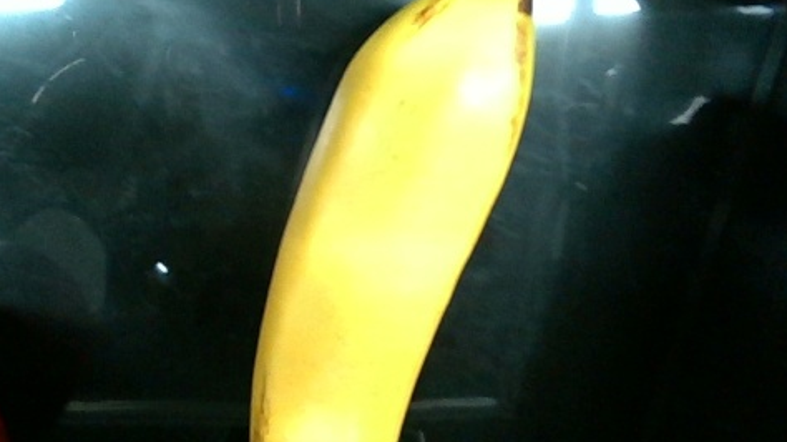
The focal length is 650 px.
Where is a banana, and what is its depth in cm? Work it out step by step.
Location: (392, 255)
Endpoints: (277, 254), (449, 303)
Apparent size = sqrt((449 - 277)^2 + (303 - 254)^2) = 179 px
Physical size: about 3.5 cm
Distance from the camera = focal length * physical size / apparent size = 650 * 3.5 / 179 = 12.7 cm
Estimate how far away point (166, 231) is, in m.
0.172
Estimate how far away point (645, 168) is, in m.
0.178
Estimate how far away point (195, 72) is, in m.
0.162
